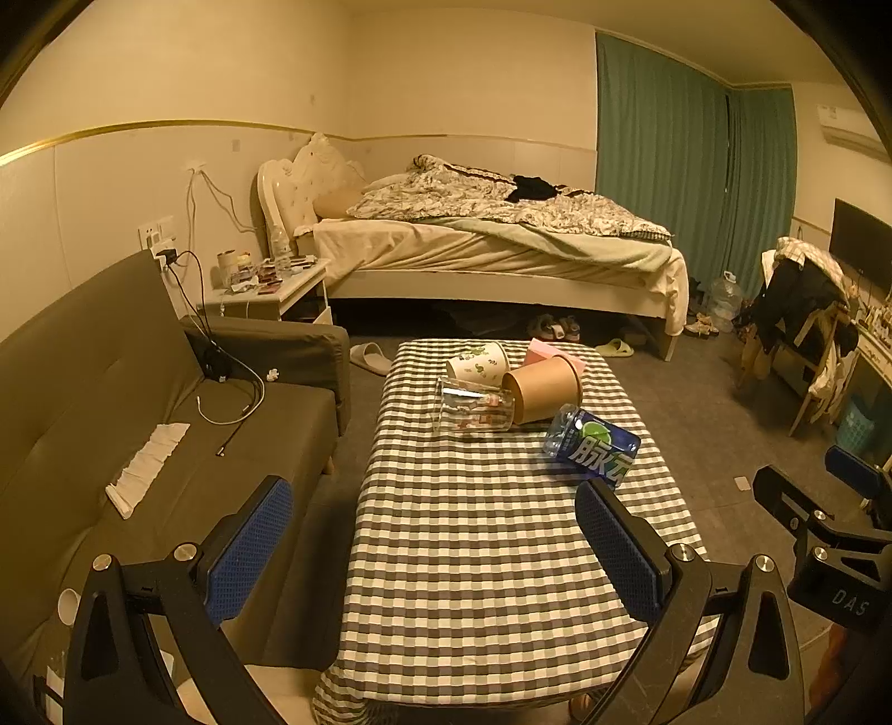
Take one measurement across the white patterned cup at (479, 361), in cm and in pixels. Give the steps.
Physical size ≈ 8.2 cm
Endpoints: (454, 357), (509, 366)
Size in the image = √((509 − 454)² + (366 − 357)²) = 56 px
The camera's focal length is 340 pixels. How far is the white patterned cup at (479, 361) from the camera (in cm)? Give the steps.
Depth = focal length × physical size ÷ size in the image = 340 × 8.2 ÷ 56 = 49.8 cm
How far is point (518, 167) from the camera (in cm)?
242.4
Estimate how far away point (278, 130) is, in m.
1.33
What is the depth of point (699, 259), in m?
2.58
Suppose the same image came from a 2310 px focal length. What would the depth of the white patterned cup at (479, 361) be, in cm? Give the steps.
Depth = focal length × physical size ÷ size in the image = 2310 × 8.2 ÷ 56 = 338.2 cm
